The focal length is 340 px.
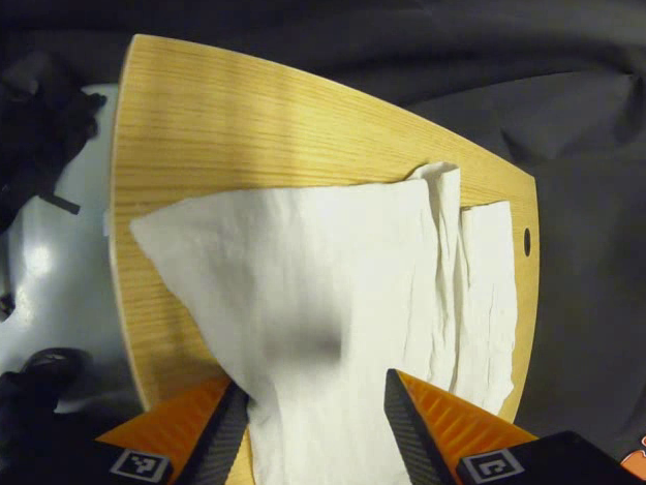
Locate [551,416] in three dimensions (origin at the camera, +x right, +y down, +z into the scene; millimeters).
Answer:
(583, 502, 566)

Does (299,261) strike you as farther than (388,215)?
No

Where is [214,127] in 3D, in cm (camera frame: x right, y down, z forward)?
(-5.6, -6.8, 15.5)

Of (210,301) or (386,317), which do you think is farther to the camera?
(386,317)

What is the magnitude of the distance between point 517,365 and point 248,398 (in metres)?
0.601

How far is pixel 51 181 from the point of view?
2.055 ft

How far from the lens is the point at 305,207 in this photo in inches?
7.02

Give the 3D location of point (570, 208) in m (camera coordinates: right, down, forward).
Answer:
(0.547, -0.083, 0.571)

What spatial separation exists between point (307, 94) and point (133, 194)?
0.134m

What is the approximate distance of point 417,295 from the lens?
0.244m

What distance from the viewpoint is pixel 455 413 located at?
10.1 centimetres

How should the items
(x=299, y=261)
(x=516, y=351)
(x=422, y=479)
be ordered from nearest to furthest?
(x=422, y=479), (x=299, y=261), (x=516, y=351)

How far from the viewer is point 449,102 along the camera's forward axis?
542mm

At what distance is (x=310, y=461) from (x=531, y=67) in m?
0.697

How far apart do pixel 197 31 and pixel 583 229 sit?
35.41 inches

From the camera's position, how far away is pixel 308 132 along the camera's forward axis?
0.643ft

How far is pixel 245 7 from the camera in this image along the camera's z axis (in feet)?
1.318

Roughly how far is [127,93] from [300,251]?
130 millimetres

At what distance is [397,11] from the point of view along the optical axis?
15.80 inches

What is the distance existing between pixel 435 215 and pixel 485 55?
1.507 ft

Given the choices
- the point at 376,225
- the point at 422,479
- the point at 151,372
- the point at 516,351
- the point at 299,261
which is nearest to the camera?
the point at 422,479

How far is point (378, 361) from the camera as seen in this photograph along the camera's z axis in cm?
21.3

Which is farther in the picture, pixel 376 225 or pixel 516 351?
pixel 516 351
